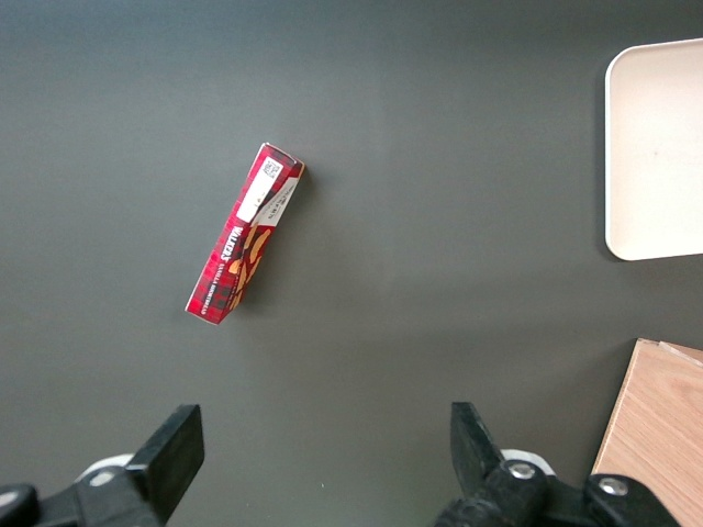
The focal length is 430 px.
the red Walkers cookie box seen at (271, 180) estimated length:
21.0 cm
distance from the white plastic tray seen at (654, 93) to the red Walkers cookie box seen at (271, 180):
48.9 cm
